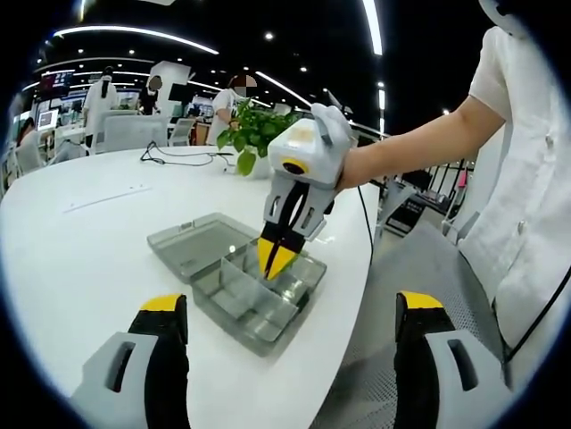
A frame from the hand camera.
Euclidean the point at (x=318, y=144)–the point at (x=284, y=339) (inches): 9
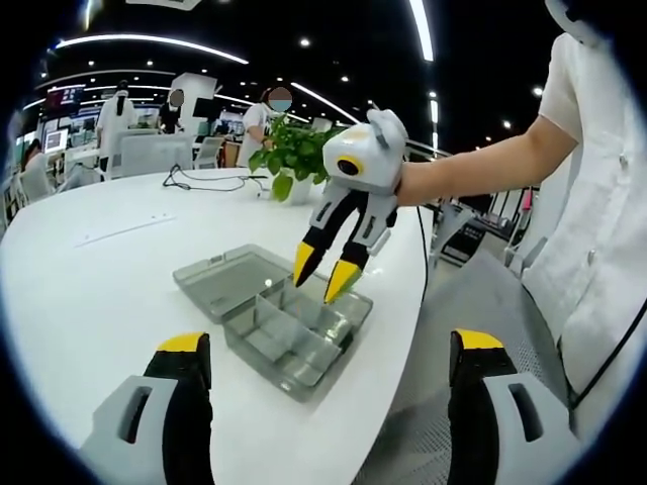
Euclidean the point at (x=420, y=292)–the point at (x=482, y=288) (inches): 7
